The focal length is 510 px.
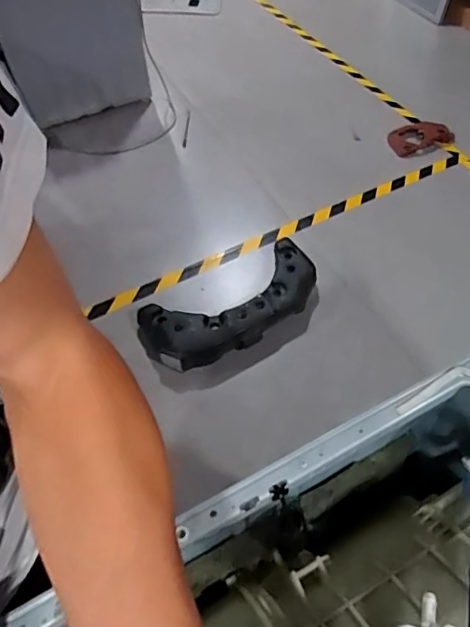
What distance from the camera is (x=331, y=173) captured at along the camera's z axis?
1851 mm

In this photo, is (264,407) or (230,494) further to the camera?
(264,407)

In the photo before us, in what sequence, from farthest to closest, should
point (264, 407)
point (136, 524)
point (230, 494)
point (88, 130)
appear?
point (88, 130), point (264, 407), point (230, 494), point (136, 524)

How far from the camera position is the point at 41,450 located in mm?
309

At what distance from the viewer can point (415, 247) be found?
1.659 metres

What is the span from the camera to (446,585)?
1.680 ft

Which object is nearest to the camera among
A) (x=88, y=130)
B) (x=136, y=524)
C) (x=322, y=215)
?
(x=136, y=524)

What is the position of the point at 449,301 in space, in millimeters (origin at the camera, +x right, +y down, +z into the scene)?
(680, -40, 1530)

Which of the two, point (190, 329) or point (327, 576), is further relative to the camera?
point (190, 329)

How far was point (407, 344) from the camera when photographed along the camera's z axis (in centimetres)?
143.6

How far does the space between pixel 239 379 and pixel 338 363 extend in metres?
0.275

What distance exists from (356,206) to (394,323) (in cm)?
48.5

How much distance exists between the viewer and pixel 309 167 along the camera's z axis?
6.144 feet

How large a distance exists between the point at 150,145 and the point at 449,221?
114.8 cm

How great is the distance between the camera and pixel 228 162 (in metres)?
1.931

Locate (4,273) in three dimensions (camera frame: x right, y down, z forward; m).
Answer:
(-0.100, -0.020, 0.247)

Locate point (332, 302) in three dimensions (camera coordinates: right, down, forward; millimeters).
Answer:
(306, -38, 1541)

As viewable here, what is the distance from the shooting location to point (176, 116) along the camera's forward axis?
6.773 feet

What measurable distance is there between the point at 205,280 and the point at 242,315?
0.800 ft

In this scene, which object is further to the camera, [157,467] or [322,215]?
[322,215]

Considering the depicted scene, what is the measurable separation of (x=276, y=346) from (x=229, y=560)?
0.900 meters

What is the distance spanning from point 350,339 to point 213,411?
0.428 m

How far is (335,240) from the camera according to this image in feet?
5.478
